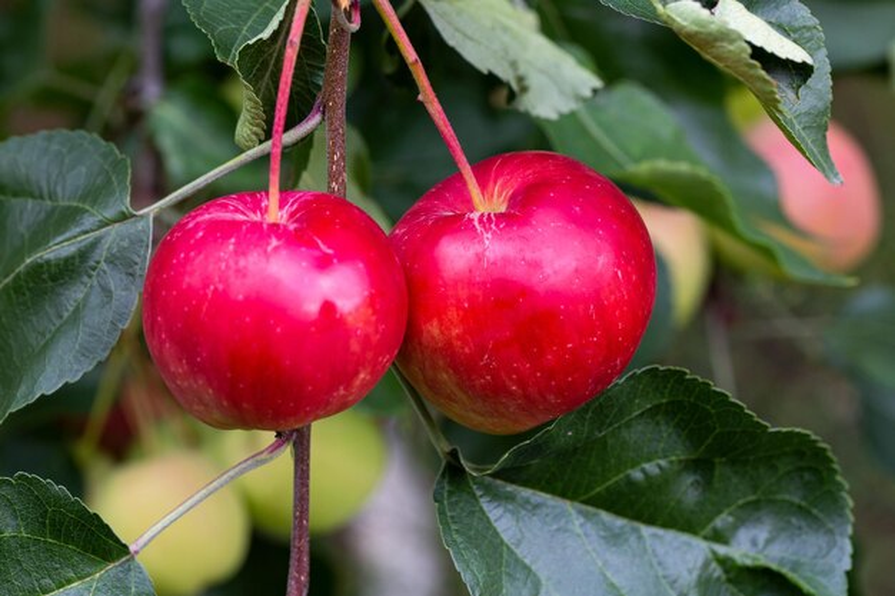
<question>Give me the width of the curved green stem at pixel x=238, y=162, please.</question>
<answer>0.002 meters</answer>
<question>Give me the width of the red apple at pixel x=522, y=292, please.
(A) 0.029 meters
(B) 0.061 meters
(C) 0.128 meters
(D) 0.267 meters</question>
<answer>(B) 0.061 meters</answer>
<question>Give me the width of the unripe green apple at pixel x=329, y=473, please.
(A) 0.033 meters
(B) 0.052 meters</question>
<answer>(B) 0.052 meters</answer>
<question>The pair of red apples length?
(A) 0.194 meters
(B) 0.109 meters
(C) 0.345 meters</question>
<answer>(B) 0.109 meters</answer>
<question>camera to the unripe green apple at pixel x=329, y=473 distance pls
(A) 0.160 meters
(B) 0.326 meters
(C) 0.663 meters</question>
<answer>(C) 0.663 meters</answer>
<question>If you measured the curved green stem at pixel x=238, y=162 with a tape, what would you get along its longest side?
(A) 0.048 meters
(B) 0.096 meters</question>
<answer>(A) 0.048 meters</answer>
